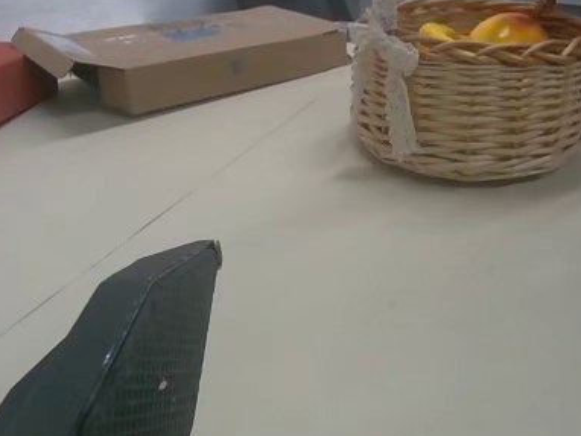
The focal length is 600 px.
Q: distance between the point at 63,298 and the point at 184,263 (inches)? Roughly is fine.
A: 12in.
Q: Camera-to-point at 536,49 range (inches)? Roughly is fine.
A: 15in.
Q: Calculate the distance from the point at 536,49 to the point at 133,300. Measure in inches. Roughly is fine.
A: 15in.
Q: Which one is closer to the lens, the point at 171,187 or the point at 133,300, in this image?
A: The point at 133,300.
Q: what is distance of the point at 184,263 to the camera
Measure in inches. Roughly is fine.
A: 3in.
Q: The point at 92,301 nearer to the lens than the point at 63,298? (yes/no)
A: Yes.
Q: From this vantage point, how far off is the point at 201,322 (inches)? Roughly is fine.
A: 4in.
